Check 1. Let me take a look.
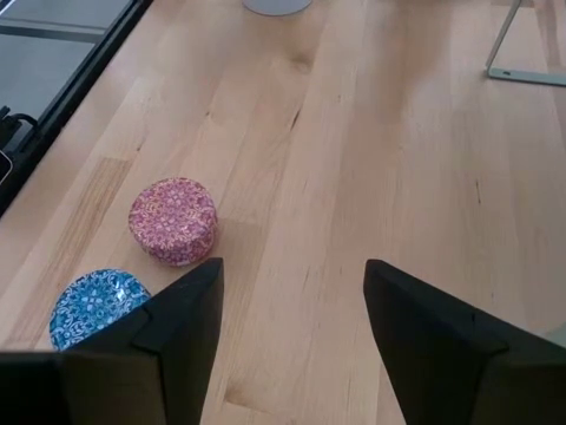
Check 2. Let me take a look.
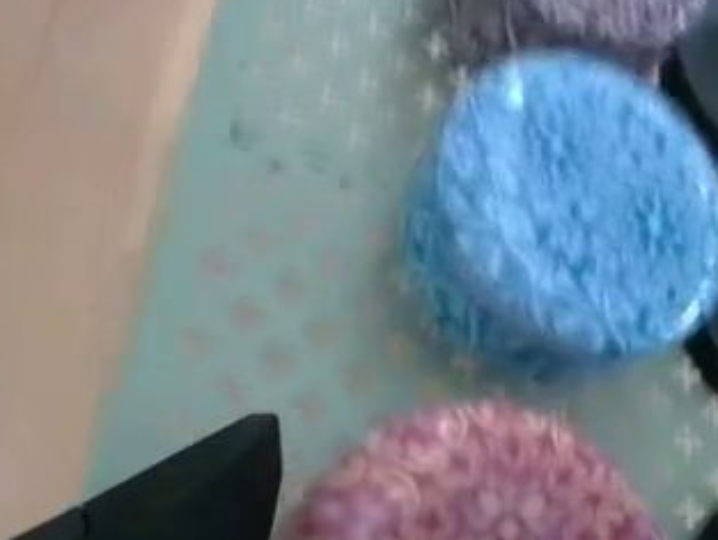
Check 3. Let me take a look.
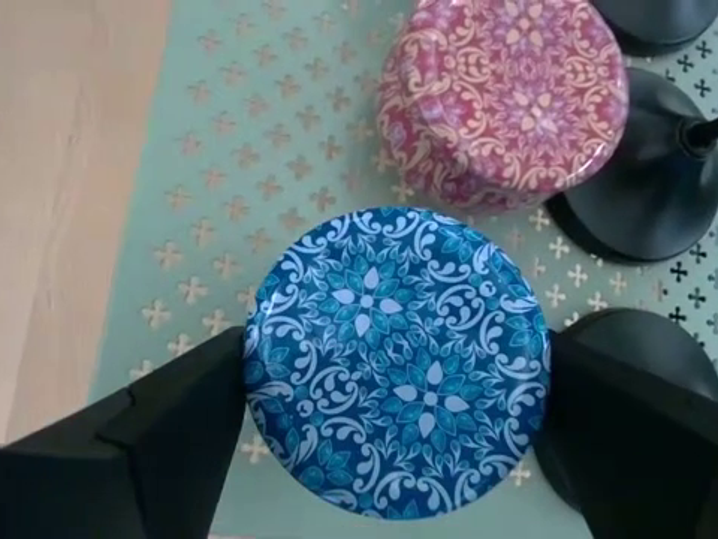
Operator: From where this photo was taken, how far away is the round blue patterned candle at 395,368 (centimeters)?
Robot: 9.3 cm.
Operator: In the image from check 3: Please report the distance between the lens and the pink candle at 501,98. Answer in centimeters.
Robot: 11.5 cm.
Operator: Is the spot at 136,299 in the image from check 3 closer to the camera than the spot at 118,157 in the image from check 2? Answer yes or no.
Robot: Yes.
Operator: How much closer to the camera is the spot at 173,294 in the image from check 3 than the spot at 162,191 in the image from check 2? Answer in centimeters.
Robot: 17.3 cm.
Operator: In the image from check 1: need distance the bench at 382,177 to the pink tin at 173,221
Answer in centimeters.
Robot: 17.7 cm.
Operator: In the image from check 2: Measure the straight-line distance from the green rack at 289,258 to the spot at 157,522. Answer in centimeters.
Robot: 23.2 cm.
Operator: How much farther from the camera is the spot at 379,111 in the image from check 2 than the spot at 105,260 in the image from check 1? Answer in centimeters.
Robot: 4.7 cm.
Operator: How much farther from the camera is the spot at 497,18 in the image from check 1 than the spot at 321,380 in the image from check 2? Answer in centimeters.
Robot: 16.0 cm.
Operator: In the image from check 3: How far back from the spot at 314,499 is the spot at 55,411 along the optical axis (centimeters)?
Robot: 10.7 cm.
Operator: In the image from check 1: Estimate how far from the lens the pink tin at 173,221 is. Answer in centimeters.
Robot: 26.7 cm.
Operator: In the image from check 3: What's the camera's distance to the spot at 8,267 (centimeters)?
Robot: 23.9 cm.
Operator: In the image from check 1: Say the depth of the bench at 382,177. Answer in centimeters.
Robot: 33.1 cm.
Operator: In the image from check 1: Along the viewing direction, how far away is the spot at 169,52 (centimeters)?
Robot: 43.2 cm.
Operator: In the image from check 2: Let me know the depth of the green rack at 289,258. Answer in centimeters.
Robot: 30.3 cm.
